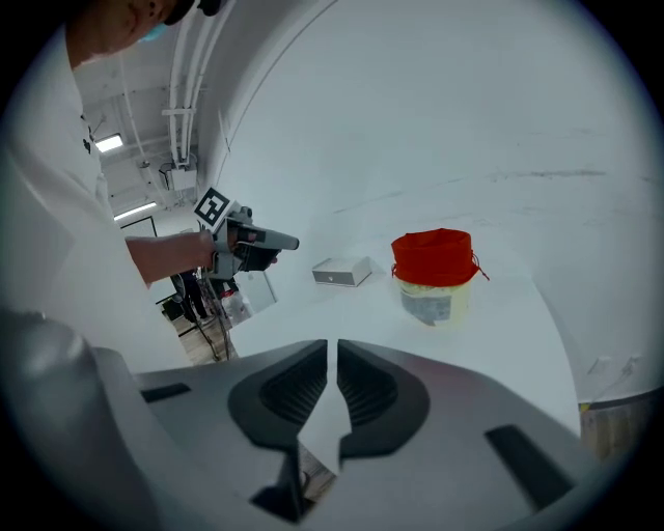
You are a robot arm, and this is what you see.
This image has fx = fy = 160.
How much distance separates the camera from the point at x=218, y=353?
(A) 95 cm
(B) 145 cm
B
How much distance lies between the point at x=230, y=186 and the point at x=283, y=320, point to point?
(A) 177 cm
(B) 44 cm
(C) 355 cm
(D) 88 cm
A
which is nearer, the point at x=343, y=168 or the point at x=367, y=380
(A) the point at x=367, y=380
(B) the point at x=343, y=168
A
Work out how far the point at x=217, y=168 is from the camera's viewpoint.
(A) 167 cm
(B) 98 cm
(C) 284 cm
A
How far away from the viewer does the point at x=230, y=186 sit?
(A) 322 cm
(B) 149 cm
B
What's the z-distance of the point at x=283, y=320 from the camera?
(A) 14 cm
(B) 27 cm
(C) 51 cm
C
